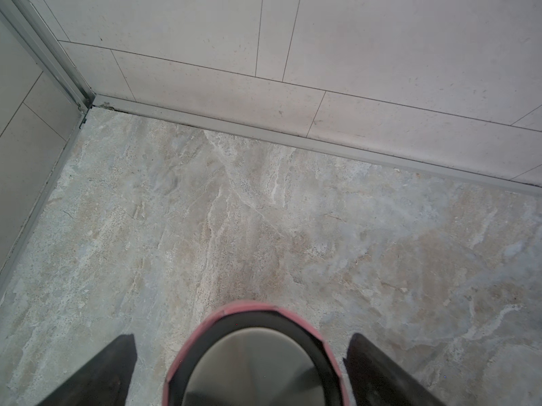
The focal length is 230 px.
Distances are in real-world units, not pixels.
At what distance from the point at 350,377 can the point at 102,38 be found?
426mm

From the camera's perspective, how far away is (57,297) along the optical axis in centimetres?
24.9

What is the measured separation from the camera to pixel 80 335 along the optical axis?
240mm

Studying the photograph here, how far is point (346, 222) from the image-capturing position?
339 millimetres

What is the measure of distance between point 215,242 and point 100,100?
1.036 ft

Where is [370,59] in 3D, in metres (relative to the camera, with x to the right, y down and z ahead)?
(0.108, -0.151, 0.278)

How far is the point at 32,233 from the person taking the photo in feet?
0.89

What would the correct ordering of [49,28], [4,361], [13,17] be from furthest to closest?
[49,28]
[13,17]
[4,361]

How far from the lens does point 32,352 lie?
0.742 feet

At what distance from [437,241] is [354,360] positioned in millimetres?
327

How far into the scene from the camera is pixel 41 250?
10.37 inches

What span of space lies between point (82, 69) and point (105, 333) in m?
0.37

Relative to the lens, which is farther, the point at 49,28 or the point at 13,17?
the point at 49,28

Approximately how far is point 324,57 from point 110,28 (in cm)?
27.4

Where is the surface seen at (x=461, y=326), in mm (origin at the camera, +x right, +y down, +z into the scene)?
(235, 146, 313)

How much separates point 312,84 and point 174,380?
0.33 meters

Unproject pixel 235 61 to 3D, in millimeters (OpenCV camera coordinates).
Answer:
(-49, -174, 301)

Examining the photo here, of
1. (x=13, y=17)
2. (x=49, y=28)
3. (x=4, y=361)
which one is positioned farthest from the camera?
(x=49, y=28)

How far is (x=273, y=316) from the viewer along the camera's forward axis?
0.08 meters

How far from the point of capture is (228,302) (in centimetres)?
28.0

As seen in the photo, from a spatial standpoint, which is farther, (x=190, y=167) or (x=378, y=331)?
(x=190, y=167)

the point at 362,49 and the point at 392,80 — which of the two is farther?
the point at 392,80

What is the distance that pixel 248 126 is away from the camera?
37.2cm
